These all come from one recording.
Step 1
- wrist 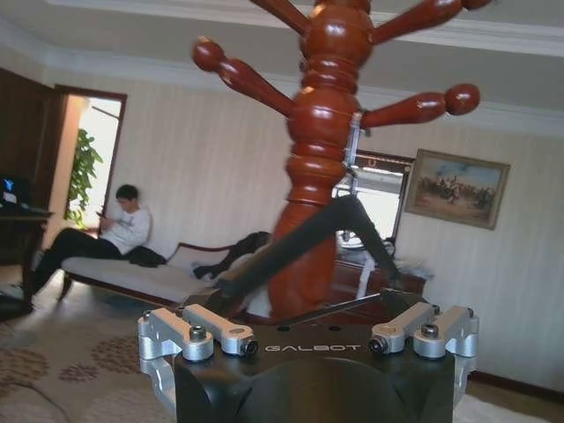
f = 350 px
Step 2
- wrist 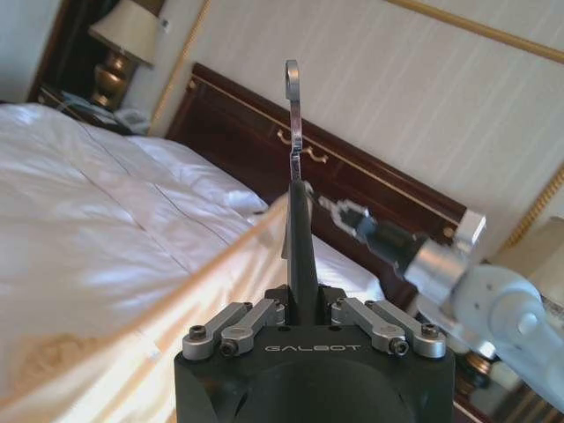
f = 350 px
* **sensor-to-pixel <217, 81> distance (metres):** 2.25
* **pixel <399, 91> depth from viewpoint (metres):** 1.84
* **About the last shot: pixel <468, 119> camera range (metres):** 1.71
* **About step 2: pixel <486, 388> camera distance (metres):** 1.46
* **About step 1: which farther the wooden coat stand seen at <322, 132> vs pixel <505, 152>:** pixel <505, 152>
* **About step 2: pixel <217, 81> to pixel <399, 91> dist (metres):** 1.14
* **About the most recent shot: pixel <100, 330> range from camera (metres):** 0.65
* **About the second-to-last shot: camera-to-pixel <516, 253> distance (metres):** 3.13
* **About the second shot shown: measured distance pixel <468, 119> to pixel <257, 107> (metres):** 1.17
